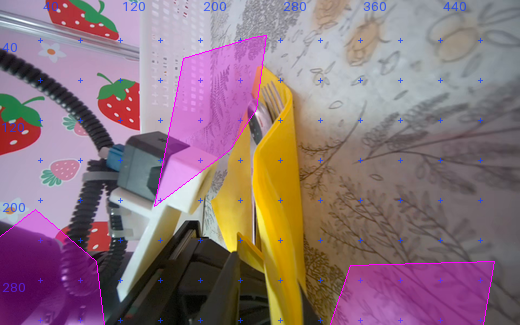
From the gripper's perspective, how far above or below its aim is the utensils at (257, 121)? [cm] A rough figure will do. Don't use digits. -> four centimetres up
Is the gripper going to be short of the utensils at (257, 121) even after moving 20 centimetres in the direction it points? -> no
